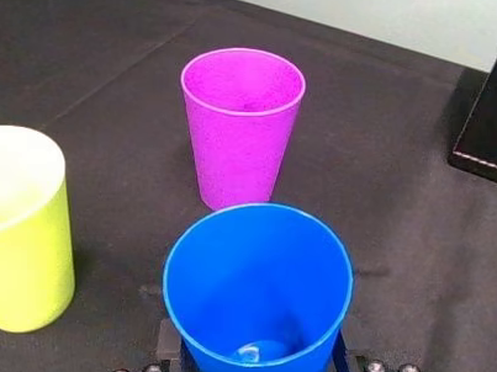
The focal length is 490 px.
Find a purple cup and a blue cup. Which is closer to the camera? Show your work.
Purple cup: pixel (242, 91), depth: about 28.9 cm
Blue cup: pixel (258, 276), depth: about 18.6 cm
Comparison: 18.6 < 28.9
Answer: blue cup
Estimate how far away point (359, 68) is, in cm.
42.3
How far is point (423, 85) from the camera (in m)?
0.41
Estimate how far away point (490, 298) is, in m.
0.26
